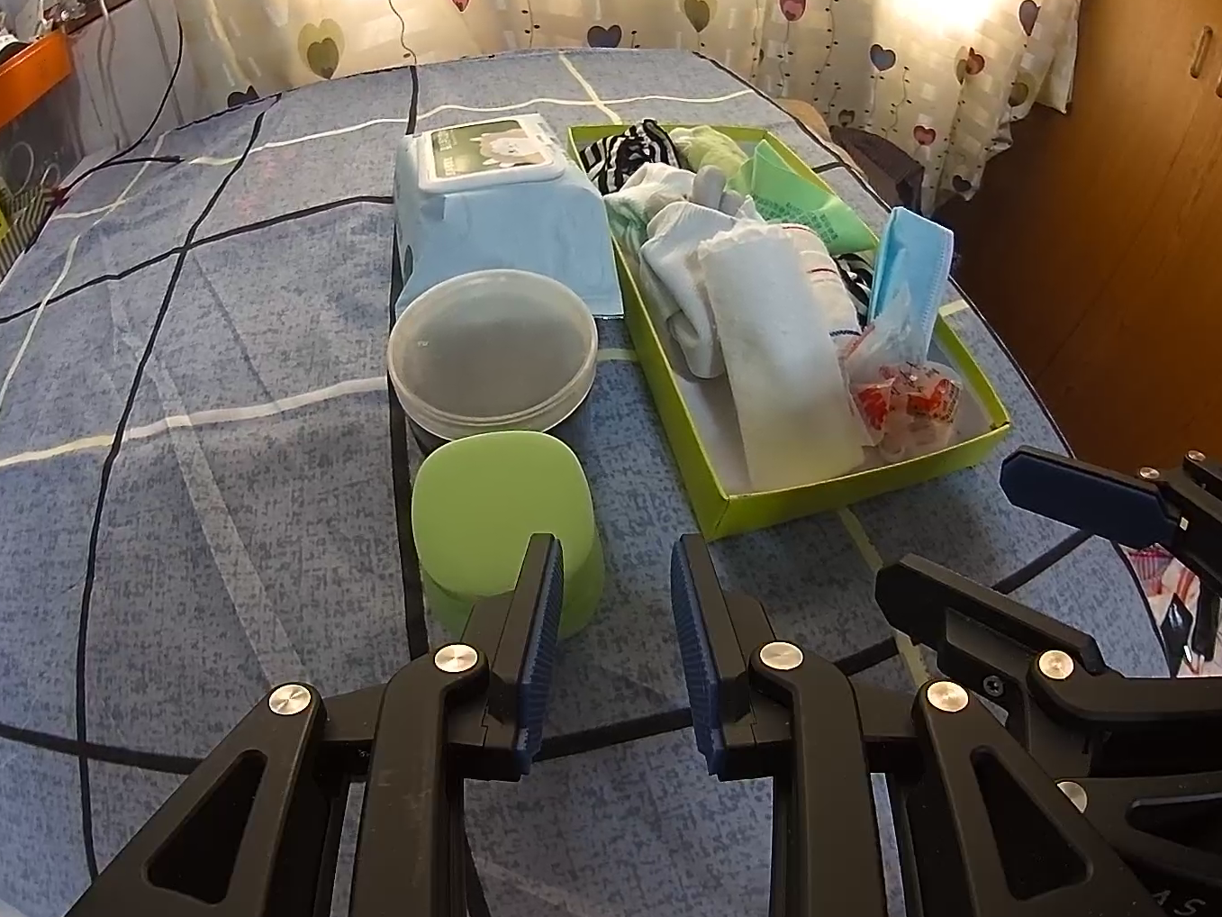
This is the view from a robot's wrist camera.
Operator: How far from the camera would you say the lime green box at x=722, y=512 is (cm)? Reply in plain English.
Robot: Measured from the camera, the lime green box at x=722, y=512 is 18 cm away.
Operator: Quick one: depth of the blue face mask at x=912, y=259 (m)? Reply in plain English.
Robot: The distance from the camera to the blue face mask at x=912, y=259 is 0.21 m.
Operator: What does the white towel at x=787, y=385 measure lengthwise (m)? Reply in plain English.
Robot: The estimated length of the white towel at x=787, y=385 is 0.10 m.
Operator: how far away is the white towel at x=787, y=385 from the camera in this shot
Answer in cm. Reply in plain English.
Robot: From where the picture was taken, the white towel at x=787, y=385 is about 19 cm away.
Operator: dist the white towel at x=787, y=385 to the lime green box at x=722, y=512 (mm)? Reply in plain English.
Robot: distance from the white towel at x=787, y=385 to the lime green box at x=722, y=512 is roughly 53 mm
